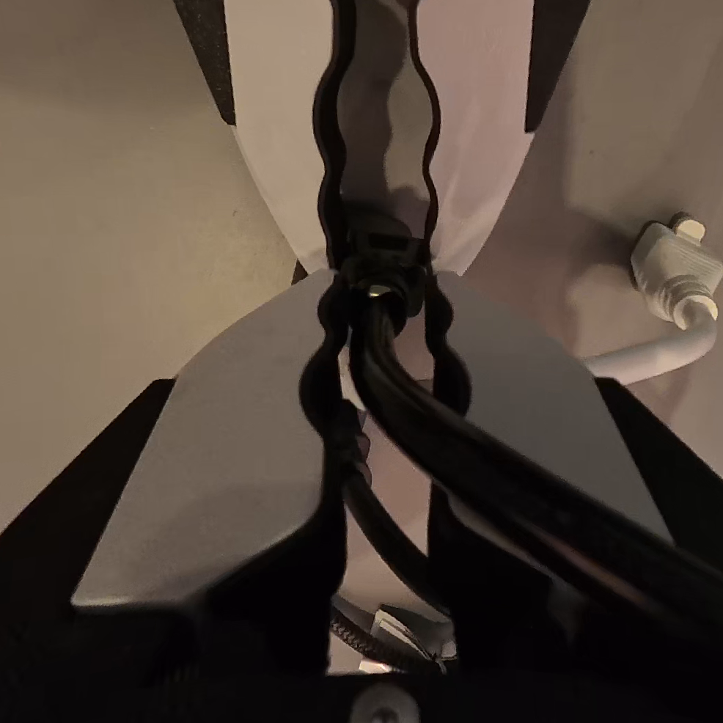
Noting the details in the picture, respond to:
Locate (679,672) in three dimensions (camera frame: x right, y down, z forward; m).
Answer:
(0.031, 0.030, 0.059)

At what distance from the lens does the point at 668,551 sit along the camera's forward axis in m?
0.068

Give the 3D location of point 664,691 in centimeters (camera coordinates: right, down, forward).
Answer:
(2.9, 3.1, 5.8)

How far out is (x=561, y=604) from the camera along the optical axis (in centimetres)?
6.6

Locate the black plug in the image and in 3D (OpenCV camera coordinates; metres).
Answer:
(380, 262), at (0.005, -0.025, 0.139)

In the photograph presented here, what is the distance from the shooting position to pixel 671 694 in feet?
0.188

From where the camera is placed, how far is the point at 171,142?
230 mm

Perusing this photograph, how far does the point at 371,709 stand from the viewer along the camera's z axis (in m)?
0.055

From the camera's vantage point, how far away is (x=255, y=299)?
24.9cm

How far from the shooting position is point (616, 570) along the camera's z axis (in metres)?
0.067

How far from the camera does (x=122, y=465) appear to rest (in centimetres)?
8.4
